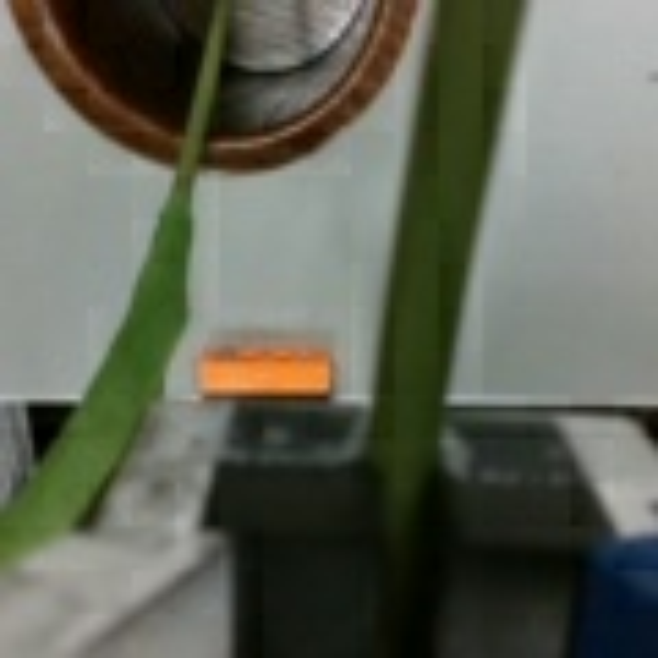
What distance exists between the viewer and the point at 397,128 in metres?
0.334

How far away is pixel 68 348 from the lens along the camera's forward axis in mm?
377

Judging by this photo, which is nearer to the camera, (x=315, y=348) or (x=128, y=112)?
(x=128, y=112)

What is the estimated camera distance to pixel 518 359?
0.377m

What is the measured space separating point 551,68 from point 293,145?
6.86 inches

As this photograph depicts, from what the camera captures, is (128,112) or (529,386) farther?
(529,386)

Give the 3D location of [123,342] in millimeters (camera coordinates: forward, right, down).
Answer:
(149, -42, -2)

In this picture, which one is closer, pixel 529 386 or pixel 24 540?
pixel 24 540

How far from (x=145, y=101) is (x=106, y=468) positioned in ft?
0.322

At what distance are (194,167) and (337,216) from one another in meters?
0.179

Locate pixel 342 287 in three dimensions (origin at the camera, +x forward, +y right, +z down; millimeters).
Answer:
(364, -6, -30)

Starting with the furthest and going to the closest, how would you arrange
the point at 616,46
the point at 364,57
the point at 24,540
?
the point at 616,46 > the point at 364,57 > the point at 24,540

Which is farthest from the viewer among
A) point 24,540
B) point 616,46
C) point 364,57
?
point 616,46

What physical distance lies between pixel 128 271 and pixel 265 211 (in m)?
0.066

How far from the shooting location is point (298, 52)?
29.9cm

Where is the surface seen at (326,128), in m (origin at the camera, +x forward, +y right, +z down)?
(0.187, -0.007, -0.051)

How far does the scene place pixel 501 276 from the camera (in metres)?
0.361

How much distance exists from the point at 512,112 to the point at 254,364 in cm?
15.2

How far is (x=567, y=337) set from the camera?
0.372m

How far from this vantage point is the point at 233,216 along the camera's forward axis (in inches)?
13.78

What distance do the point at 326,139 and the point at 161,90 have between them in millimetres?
58

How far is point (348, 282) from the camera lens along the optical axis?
1.190 ft

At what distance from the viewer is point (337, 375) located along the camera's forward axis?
382 millimetres
